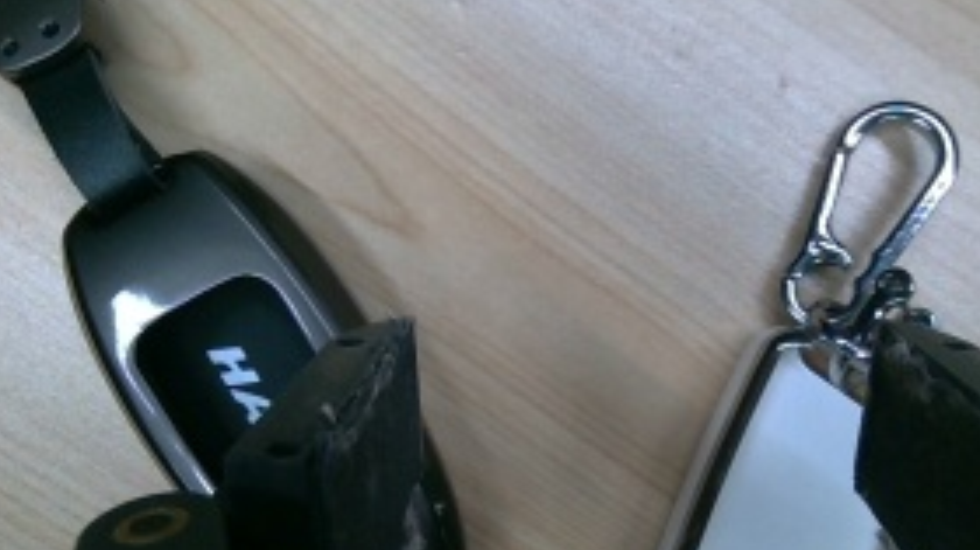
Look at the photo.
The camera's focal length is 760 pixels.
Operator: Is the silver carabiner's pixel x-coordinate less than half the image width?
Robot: No.
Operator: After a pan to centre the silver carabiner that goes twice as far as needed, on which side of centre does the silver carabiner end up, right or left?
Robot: Left.
